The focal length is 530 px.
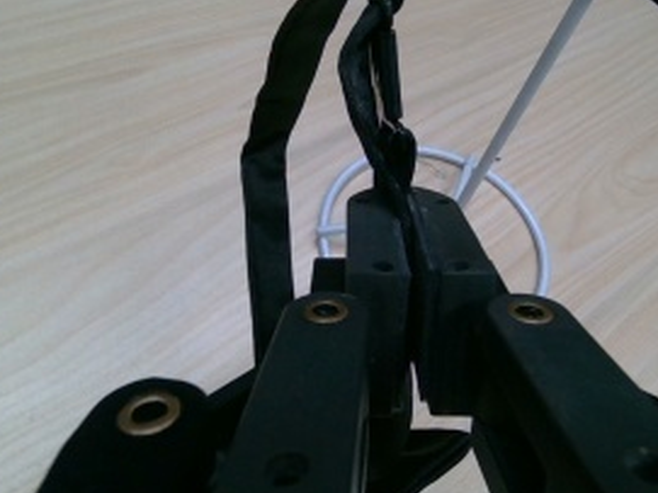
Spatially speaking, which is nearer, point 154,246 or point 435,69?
point 154,246

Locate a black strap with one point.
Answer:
(268,173)

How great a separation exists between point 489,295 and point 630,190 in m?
0.334

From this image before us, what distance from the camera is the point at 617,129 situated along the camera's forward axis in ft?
1.270

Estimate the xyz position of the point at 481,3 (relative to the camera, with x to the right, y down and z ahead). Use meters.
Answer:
(0.133, -0.211, 0.443)

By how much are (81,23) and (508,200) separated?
30.6cm

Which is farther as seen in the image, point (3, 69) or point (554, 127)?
point (554, 127)

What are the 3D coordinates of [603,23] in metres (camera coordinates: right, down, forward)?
(0.250, -0.203, 0.457)

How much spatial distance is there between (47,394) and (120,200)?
10.6 centimetres

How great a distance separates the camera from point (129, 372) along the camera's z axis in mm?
249

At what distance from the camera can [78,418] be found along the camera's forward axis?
23.7 cm

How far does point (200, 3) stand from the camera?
386 millimetres

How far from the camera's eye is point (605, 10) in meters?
0.468

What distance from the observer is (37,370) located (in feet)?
0.802

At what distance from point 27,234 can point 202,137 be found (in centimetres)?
10.8

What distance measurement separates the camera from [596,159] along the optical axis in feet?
1.203

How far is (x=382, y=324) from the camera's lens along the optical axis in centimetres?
8.6

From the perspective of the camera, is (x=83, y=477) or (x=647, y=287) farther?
(x=647, y=287)
